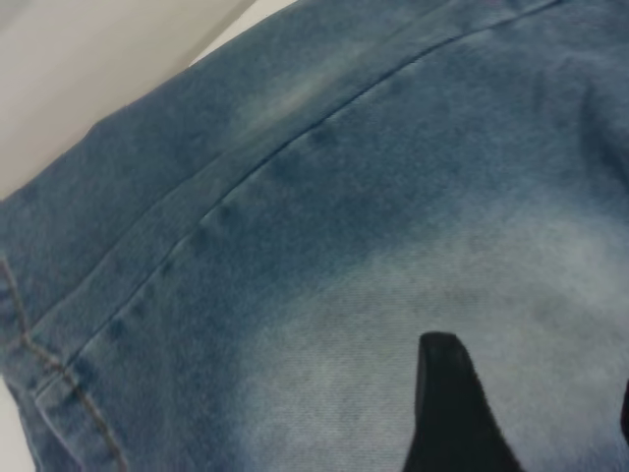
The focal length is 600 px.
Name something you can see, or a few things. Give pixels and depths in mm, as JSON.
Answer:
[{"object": "denim", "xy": [295, 245], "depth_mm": 251}]

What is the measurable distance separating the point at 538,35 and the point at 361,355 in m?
0.157

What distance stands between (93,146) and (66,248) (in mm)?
48

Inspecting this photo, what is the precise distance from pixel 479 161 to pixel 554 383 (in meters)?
0.092

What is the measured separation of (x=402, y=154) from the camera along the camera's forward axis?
0.254 metres

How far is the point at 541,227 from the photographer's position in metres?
0.241

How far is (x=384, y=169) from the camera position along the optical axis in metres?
0.254

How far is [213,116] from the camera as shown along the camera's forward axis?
0.271 m

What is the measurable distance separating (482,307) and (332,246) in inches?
2.52

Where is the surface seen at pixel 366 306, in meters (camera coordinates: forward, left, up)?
(0.242, -0.019, -0.026)

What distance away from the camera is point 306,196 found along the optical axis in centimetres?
25.5

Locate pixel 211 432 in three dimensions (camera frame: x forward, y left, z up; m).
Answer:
(0.242, 0.043, -0.076)

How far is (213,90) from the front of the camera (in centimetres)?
27.3

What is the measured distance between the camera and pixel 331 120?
0.854 ft

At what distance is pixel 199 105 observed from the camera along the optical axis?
272mm
